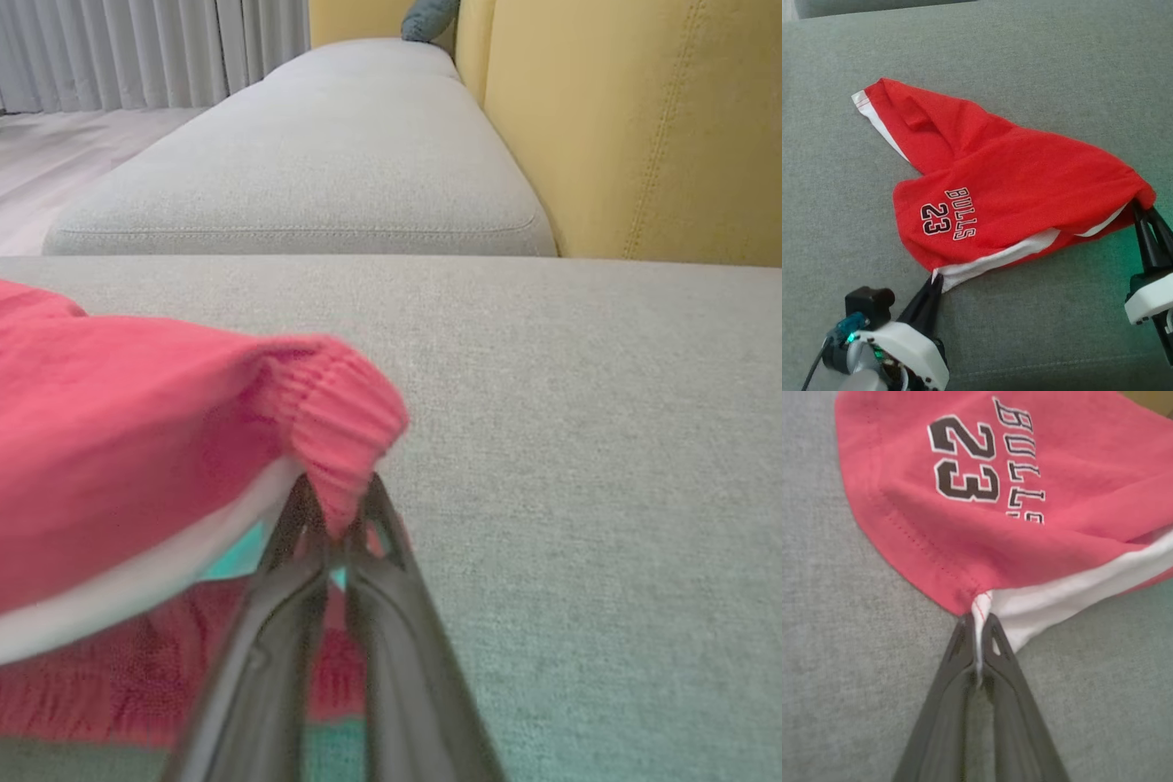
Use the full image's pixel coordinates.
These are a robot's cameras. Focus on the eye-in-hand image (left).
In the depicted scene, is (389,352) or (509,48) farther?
(509,48)

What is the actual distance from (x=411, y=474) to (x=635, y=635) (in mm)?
81

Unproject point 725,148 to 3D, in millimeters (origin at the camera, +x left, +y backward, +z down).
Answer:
(-255, -469, -184)

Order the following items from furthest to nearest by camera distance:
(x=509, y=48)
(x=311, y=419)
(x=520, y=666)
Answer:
1. (x=509, y=48)
2. (x=520, y=666)
3. (x=311, y=419)

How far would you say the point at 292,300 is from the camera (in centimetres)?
30.8

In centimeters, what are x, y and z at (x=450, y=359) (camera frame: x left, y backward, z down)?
(-2.6, -25.6, -1.4)

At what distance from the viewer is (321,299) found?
30.8 centimetres

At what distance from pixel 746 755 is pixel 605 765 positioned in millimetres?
33

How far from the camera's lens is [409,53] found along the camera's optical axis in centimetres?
187.6

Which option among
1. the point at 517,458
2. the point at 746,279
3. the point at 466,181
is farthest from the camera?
the point at 466,181

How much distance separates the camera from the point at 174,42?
10.926ft

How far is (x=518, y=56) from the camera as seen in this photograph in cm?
98.6

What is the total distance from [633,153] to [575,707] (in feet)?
1.60

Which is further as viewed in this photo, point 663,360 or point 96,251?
point 96,251

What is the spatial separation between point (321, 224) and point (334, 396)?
50.8 cm

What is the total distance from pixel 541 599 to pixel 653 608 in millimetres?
30

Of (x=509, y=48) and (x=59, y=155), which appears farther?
(x=59, y=155)

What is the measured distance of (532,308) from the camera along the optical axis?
307 mm

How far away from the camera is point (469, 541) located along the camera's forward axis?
0.17m

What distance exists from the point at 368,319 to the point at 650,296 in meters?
0.16

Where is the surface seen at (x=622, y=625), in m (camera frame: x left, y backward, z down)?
(-0.062, -0.152, 0.063)

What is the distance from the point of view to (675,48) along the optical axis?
1.494 ft

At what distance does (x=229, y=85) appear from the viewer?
345.6cm
